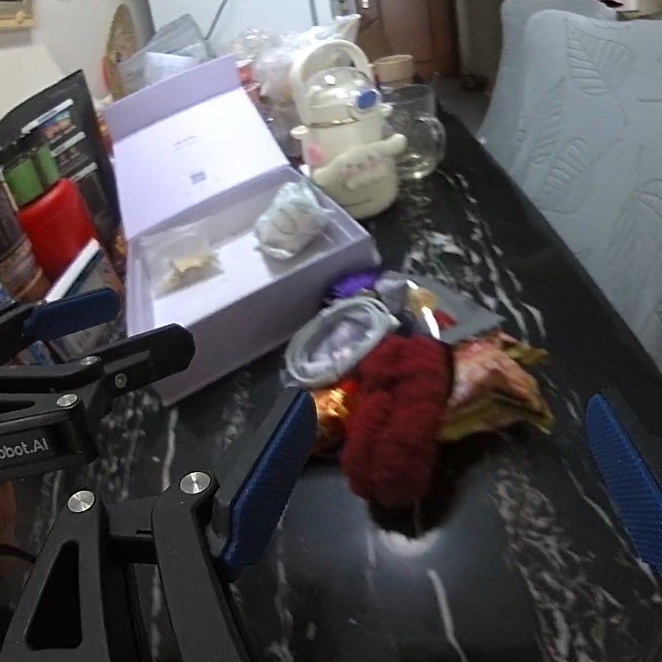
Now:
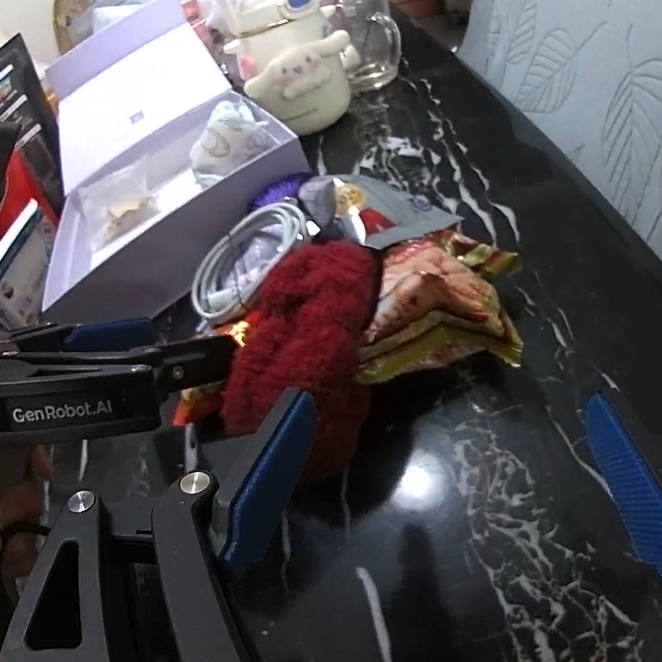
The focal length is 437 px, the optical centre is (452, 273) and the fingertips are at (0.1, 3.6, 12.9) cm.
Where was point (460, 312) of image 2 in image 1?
[510, 394]
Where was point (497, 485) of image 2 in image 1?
[528, 511]
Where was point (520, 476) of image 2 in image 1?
[544, 506]
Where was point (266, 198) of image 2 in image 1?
[345, 286]
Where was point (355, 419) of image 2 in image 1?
[431, 464]
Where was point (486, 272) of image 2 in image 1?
[524, 364]
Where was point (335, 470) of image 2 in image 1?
[412, 499]
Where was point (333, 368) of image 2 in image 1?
[429, 431]
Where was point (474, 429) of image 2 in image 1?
[510, 473]
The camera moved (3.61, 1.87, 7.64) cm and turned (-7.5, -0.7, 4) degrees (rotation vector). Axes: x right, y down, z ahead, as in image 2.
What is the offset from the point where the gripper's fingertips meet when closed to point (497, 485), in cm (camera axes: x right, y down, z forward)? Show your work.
Same point in image 1: (528, 511)
Lens distortion: too large to triangulate
Depth by eye ≈ 15.6 cm
Right of the camera ≈ 1.8 cm
Down from the camera ≈ 8.3 cm
Offset = (right, down, depth) - fingertips = (1.8, 8.3, 15.6) - (0.1, 3.6, 12.9) = (1.7, 4.7, 2.7) cm
Between the fingers? no
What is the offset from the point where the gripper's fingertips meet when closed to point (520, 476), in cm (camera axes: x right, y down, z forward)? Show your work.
Same point in image 1: (544, 506)
Lens distortion: too large to triangulate
Depth by eye ≈ 15.7 cm
Right of the camera ≈ 2.7 cm
Down from the camera ≈ 8.0 cm
Offset = (right, down, depth) - fingertips = (2.7, 8.0, 15.7) - (0.1, 3.6, 12.9) = (2.6, 4.4, 2.8) cm
Between the fingers? no
